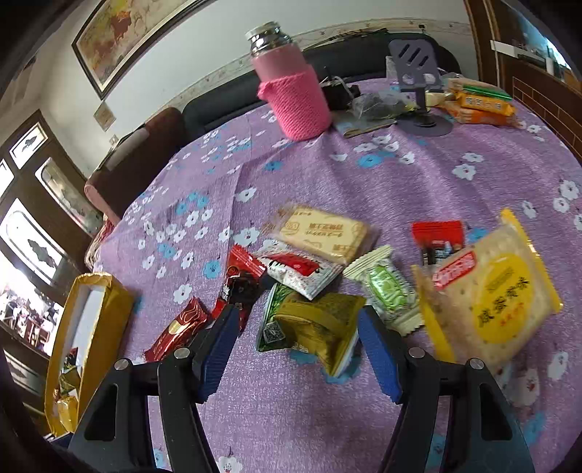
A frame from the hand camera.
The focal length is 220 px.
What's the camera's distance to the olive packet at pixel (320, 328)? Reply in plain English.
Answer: Somewhere near 4.4 inches.
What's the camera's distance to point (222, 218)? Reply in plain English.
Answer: Somewhere near 9.5 inches.
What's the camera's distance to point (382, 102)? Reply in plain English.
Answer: Somewhere near 9.3 inches.
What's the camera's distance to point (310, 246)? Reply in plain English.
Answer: Somewhere near 6.5 inches.
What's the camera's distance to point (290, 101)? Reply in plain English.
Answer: Somewhere near 9.7 inches.
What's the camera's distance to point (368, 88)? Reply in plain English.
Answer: Somewhere near 12.8 inches.
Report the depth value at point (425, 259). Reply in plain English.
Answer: It's 4.6 inches away.
